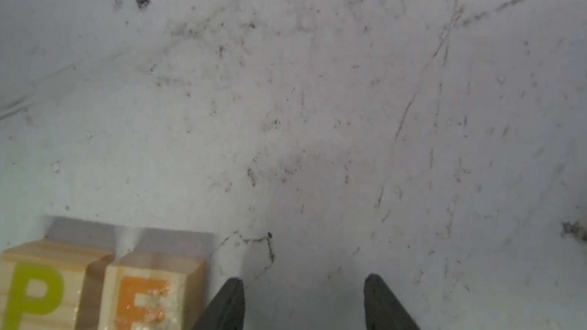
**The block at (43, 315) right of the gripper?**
Nope

